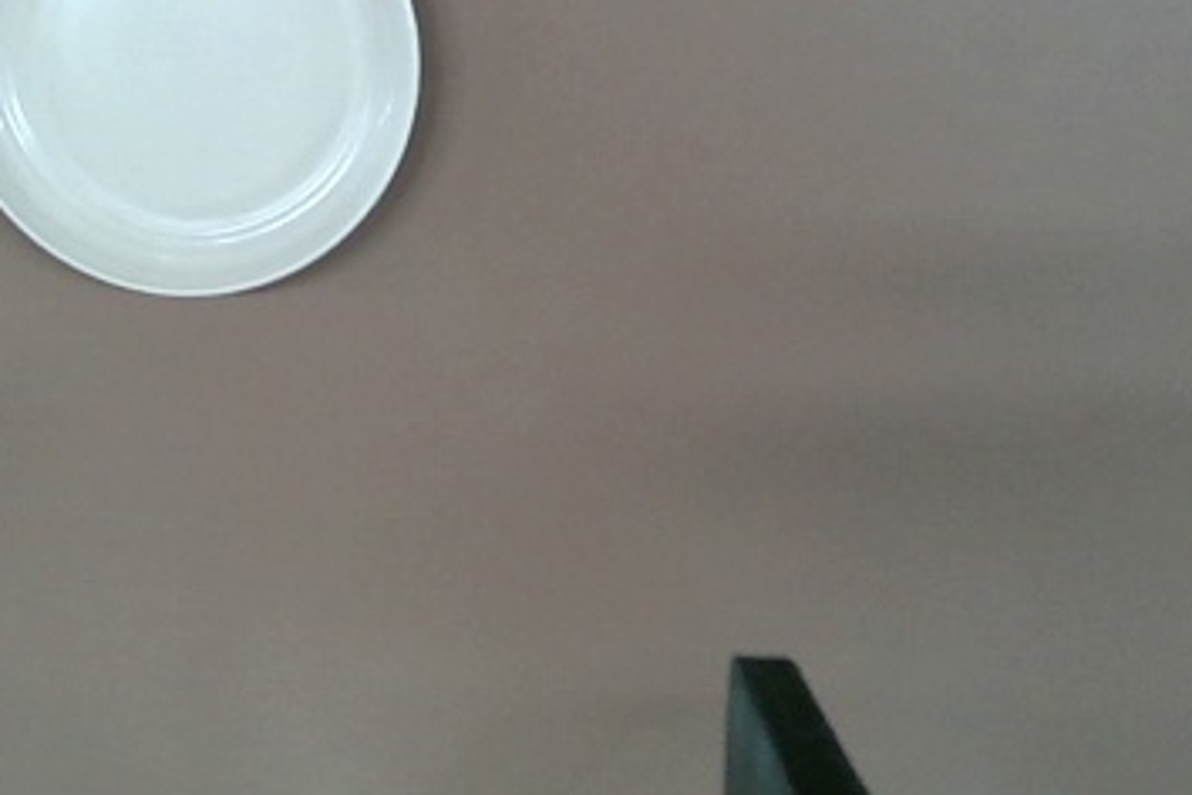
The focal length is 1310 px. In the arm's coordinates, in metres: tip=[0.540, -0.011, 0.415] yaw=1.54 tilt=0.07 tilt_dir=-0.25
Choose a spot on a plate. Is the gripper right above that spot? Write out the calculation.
Plate: at (176, 21)
Spot straight below the gripper: (422, 176)
Error right in the image ~ -0.104 m
Error up in the image ~ 0.069 m
Image right, in the arm's axes = (cos(yaw), sin(yaw)) = (cos(1.54), sin(1.54)) = (0.031, 1.000)
Image up, in the arm's axes = (-sin(yaw), cos(yaw)) = (-1.000, 0.031)
Move = error right * image right + error up * image up = -0.104 * (0.031, 1.000) + 0.069 * (-1.000, 0.031) = (-0.072, -0.102) m
Target = tip + move = (0.540, -0.011) + (-0.072, -0.102) = (0.468, -0.113) m
Distance to move = sqrt((-0.072)**2 + (-0.102)**2) = 0.125 m
Lined up (within 0.02 m)? 0.125 >= 0.02, so no
